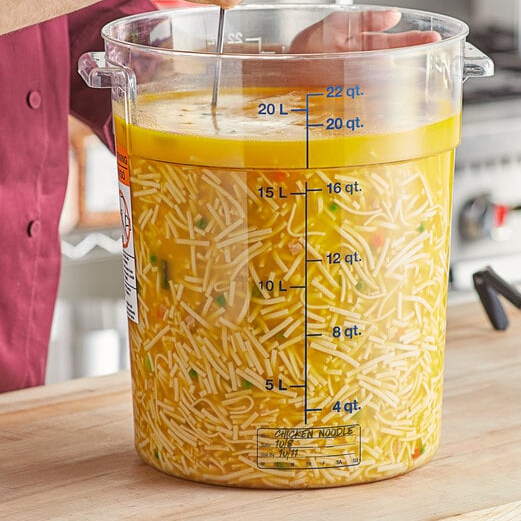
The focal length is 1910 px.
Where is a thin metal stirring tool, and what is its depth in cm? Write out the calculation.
Pixel: (218, 61)
Opposite edges: (213, 121), (222, 7)
Span in pixels = √((222 - 213)² + (121 - 7)²) = 114 px
Physical span ≈ 9.9 cm
Distance = focal length × physical span / span in pixels = 1910 × 9.9 / 114 = 165.9 cm
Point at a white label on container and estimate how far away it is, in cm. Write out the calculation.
Pixel: (127, 236)
Opposite edges: (121, 148), (135, 322)
Span in pixels = √((135 - 121)² + (322 - 148)²) = 175 px
Physical span ≈ 15.9 cm
Distance = focal length × physical span / span in pixels = 1910 × 15.9 / 175 = 173.5 cm
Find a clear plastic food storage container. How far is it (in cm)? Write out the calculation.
Pixel: (284, 237)
Opposite edges: (280, 5), (288, 485)
Span in pixels = √((288 - 280)² + (485 - 5)²) = 480 px
Physical span ≈ 41.9 cm
Distance = focal length × physical span / span in pixels = 1910 × 41.9 / 480 = 166.7 cm
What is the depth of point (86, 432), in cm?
182.6
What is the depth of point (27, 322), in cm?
232.1
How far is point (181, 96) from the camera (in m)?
1.703
